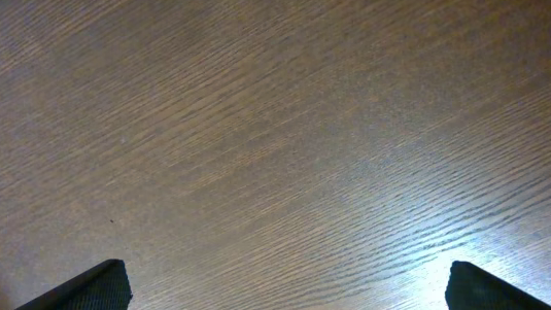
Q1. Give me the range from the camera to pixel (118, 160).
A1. 25.3 centimetres

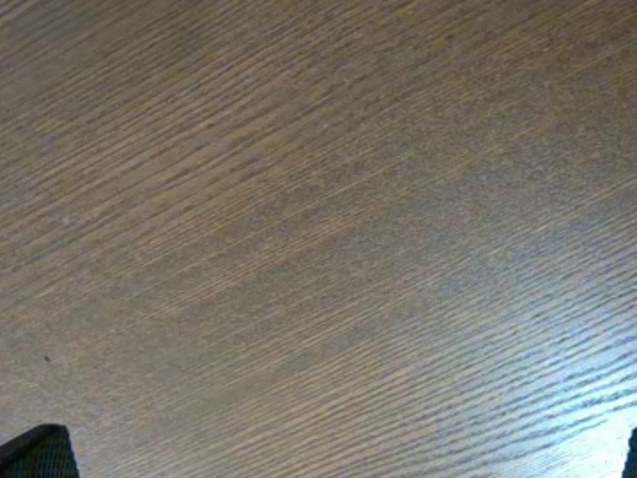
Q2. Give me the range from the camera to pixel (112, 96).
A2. 24.2 centimetres

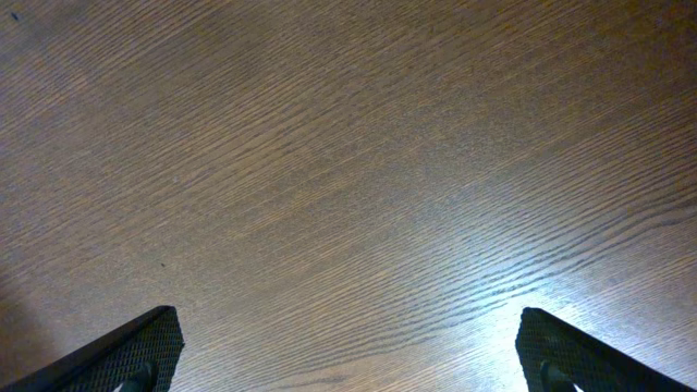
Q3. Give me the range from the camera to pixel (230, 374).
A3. 27.3 centimetres

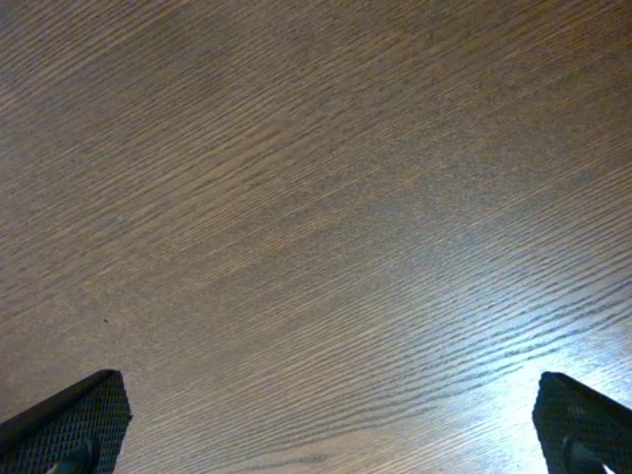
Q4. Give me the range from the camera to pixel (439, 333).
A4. 25.4 centimetres

